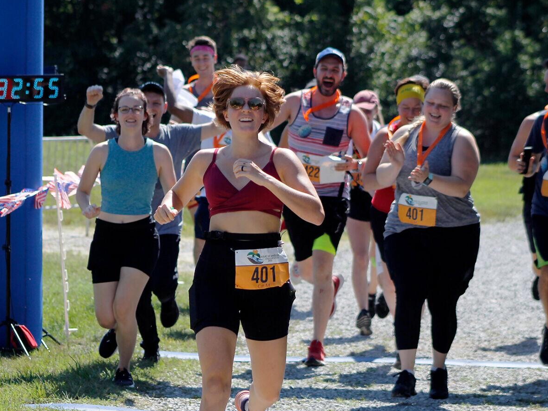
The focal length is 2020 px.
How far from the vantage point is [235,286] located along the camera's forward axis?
9.26 meters

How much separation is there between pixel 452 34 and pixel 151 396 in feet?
194

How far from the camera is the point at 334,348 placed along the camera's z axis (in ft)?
55.9

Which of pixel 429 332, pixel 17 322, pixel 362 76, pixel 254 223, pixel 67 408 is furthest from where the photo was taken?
pixel 362 76

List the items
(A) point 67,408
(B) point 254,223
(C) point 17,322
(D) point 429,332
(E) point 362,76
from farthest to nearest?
1. (E) point 362,76
2. (D) point 429,332
3. (C) point 17,322
4. (A) point 67,408
5. (B) point 254,223

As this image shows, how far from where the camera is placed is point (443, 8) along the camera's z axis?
2862 inches

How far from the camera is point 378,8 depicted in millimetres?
62266

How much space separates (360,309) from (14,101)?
4.90m

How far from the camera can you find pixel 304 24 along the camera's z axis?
61.5 m

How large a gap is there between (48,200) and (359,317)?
15.1 m

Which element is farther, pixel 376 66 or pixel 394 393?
pixel 376 66

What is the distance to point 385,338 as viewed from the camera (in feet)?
58.8

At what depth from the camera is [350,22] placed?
6195 cm

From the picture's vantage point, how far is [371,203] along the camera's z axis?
53.7ft

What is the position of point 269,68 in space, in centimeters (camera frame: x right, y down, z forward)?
(-14, -410, 6047)

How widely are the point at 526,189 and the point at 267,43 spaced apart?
44257 mm

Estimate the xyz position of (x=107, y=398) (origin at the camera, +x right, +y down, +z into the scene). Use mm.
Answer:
(-1028, 1191, 12501)

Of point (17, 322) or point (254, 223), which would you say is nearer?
point (254, 223)

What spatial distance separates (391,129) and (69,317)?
393cm

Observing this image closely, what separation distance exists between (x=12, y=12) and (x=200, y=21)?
43317 millimetres

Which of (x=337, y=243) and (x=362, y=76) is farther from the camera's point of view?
(x=362, y=76)

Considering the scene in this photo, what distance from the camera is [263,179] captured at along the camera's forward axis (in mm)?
8913

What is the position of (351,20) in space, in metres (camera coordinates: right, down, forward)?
(2.38, -5.67, 61.98)
